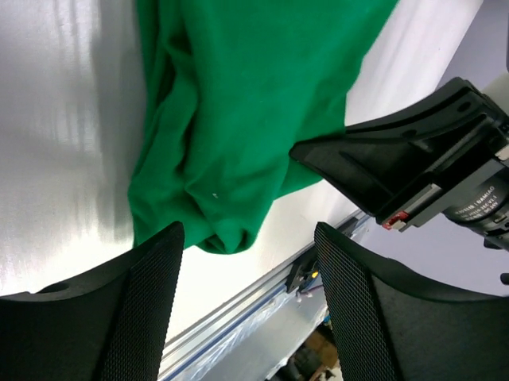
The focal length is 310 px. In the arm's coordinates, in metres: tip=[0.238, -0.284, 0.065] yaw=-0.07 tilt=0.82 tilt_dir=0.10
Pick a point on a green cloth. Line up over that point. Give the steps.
Green cloth: pixel (250, 78)
Spot straight below the gripper: (214, 206)
Gap right in the picture ≈ 0.021 m
Gap up in the picture ≈ 0.063 m
Picture right, in the arm's axes = (cos(yaw), sin(yaw)) = (cos(-0.07), sin(-0.07)) = (0.998, -0.070)
Picture up, in the arm's axes = (-sin(yaw), cos(yaw)) = (0.070, 0.998)
Move = gap right × picture right + gap up × picture up = 0.021 × (0.998, -0.070) + 0.063 × (0.070, 0.998) = (0.025, 0.061) m
New position = tip + move = (0.238, -0.284) + (0.025, 0.061) = (0.263, -0.223) m
Length of the move = √(0.025² + 0.061²) = 0.066 m
Lined up before the move (within 0.02 m)? 0.066 ≥ 0.02, so no
